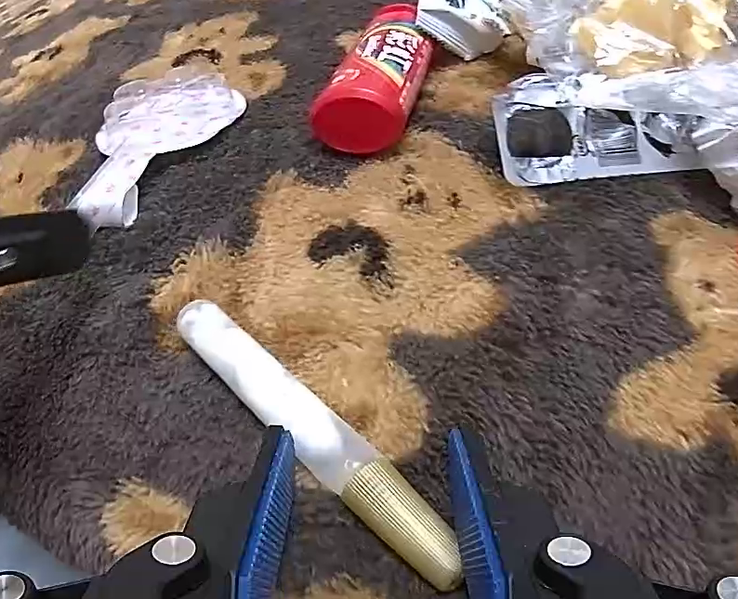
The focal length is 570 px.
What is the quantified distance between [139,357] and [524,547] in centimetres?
11.9

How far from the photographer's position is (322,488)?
12.3 centimetres

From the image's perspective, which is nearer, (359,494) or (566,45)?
(359,494)

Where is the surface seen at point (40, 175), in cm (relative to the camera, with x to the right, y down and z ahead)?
(-15.6, -6.0, 23.6)

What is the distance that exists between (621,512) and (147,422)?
0.386 ft

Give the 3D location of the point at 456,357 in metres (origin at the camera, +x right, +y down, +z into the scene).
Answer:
(0.022, 0.014, 0.141)

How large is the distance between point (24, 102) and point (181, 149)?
18.4 cm

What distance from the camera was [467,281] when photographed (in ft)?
0.52

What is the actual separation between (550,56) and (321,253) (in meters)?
0.12

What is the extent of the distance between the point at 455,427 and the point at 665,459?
50 mm

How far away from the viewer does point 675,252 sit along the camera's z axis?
152 millimetres

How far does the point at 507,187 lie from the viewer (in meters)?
0.18

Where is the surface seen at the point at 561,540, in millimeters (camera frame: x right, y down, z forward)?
(29, 36, 77)

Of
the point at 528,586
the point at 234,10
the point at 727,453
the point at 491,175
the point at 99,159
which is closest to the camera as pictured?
the point at 528,586

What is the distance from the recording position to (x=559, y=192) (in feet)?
0.58

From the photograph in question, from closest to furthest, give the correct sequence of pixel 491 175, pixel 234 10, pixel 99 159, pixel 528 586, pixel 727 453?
pixel 528 586 < pixel 727 453 < pixel 491 175 < pixel 99 159 < pixel 234 10

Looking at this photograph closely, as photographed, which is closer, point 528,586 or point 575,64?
point 528,586

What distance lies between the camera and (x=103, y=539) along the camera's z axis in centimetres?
12.2

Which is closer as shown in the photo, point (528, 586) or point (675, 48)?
point (528, 586)

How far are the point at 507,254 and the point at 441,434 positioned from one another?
2.35 inches

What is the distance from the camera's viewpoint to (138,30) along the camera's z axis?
1.167ft

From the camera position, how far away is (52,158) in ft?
0.80

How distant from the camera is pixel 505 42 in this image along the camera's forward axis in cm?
25.3
